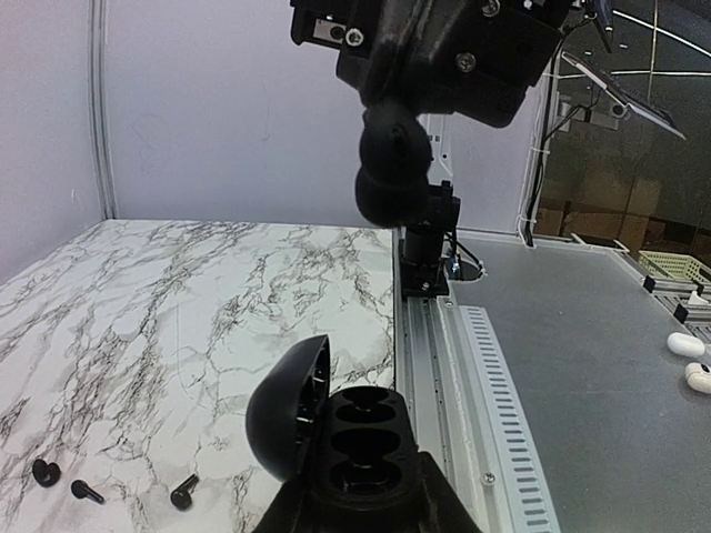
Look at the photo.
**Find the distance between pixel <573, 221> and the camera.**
Around 245.3 cm.

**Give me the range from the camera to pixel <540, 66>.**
11.8 cm.

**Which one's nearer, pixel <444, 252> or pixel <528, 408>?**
Pixel <528, 408> sits closer.

